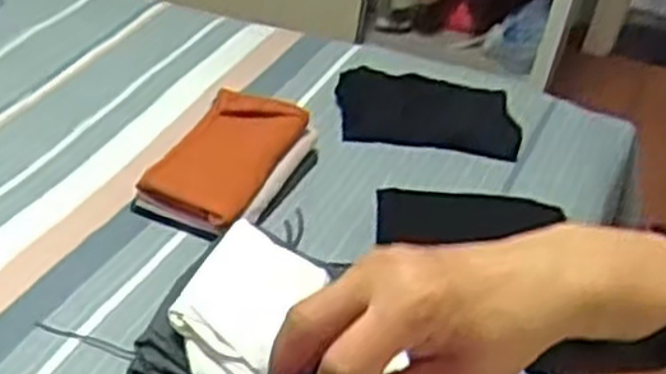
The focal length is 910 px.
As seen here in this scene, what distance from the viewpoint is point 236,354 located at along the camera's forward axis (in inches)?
41.32

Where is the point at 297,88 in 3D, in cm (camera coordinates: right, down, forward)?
(-7.8, -20.2, 193.3)

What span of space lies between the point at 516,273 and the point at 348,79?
1.42 m

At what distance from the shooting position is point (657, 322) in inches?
15.41

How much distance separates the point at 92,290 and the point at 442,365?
0.92 m

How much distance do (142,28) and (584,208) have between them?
3.031 feet

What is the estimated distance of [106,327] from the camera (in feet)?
3.75

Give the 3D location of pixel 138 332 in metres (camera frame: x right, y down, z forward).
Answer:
(-0.251, 0.188, 1.152)

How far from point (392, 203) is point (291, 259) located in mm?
300

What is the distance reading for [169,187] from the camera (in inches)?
52.47

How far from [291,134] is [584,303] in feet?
3.75

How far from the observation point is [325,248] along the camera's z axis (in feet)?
4.50

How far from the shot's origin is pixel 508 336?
0.36 metres

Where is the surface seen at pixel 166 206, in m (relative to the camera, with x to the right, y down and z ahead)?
(-0.247, 0.028, 1.339)

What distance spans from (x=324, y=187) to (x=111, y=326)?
46.3 cm

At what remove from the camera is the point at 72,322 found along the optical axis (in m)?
1.14

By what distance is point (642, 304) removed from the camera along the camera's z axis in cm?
38.4

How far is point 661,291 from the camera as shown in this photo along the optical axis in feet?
1.26
